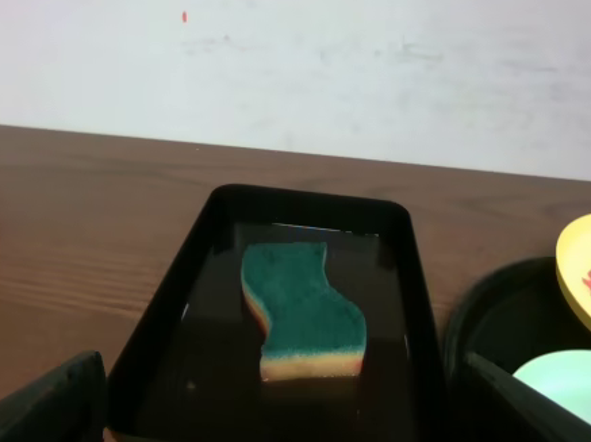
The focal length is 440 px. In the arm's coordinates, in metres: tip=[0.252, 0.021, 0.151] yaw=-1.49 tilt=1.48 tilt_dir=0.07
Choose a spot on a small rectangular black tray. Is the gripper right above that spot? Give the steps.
Small rectangular black tray: at (198, 411)
Spot straight below the gripper: below the image
Offset right in the image: about -0.039 m
Offset up in the image: about 0.103 m
Image right, in the arm's axes = (cos(yaw), sin(yaw)) = (cos(-1.49), sin(-1.49)) = (0.081, -0.997)
Image up, in the arm's axes = (-sin(yaw), cos(yaw)) = (0.997, 0.081)
Move = offset right * image right + offset up * image up = -0.039 * (0.081, -0.997) + 0.103 * (0.997, 0.081) = (0.100, 0.047) m
Goal = tip + move = (0.252, 0.021) + (0.100, 0.047) = (0.352, 0.068) m
Distance to move = sqrt(0.100^2 + 0.047^2) = 0.110 m
Lined up (within 0.02 m)? 0.110 >= 0.02, so no
